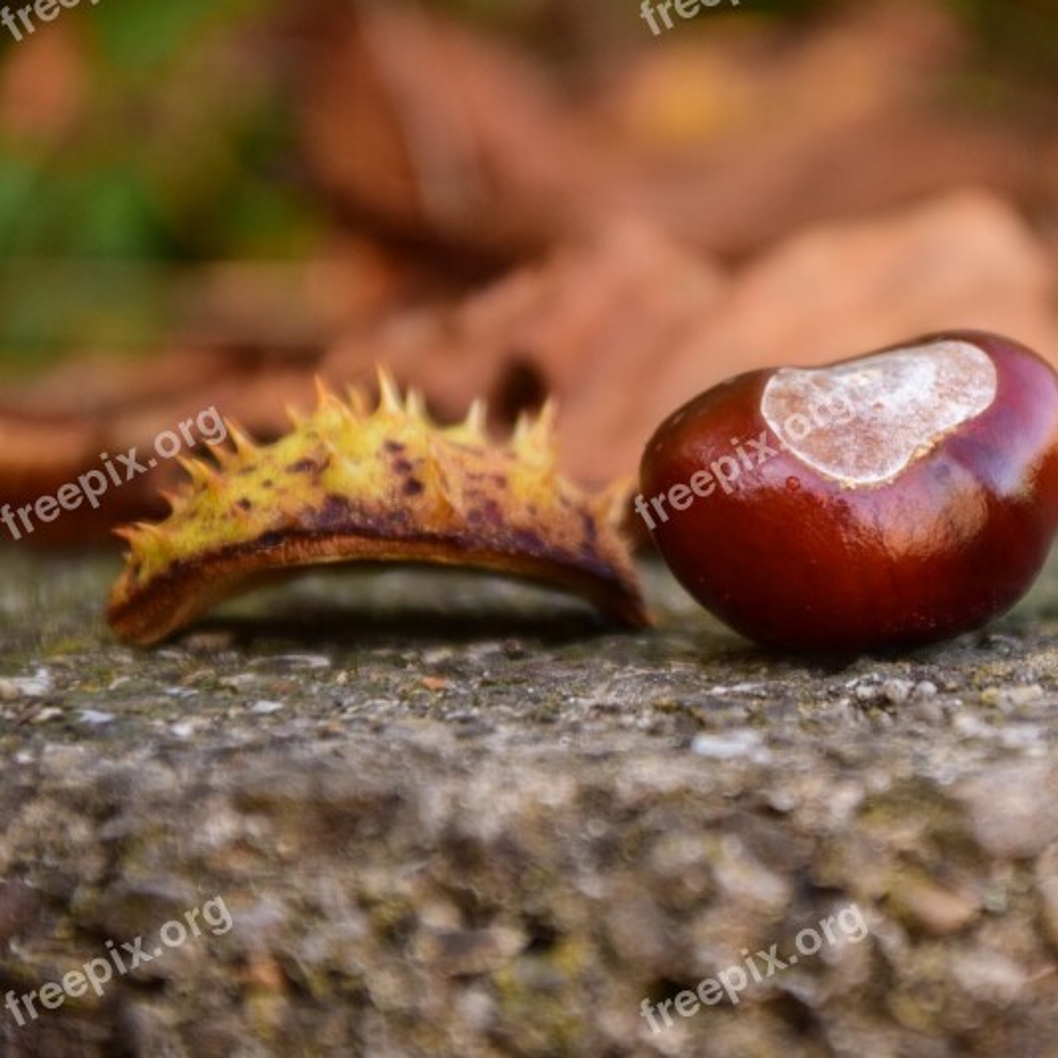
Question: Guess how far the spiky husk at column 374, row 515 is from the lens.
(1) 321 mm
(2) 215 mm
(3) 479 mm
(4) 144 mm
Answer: 2

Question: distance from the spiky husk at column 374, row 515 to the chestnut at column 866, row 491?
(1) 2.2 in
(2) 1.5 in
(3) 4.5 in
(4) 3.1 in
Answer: 2

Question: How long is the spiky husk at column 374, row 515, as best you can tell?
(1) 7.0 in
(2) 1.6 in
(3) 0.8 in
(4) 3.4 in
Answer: 2

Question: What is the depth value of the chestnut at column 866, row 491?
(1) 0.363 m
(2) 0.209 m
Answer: 2

